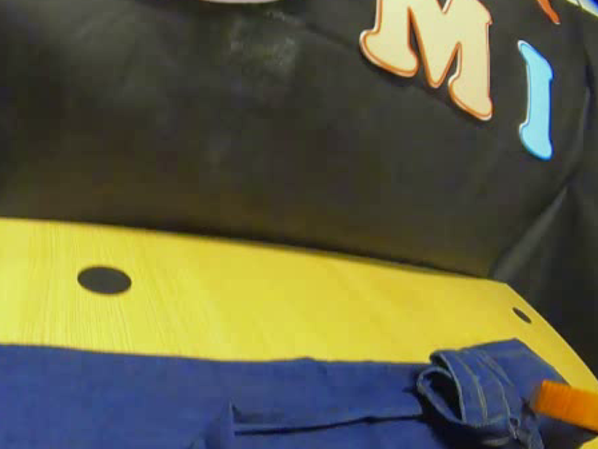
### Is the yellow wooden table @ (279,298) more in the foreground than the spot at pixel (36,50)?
No

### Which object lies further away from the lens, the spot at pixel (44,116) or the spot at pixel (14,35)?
The spot at pixel (44,116)

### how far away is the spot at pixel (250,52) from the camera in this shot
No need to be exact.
46 cm

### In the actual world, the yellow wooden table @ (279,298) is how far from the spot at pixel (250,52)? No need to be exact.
32 cm

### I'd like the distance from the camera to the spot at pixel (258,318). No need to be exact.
41 cm

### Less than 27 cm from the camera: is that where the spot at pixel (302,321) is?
No

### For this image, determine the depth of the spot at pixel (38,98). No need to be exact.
38 cm

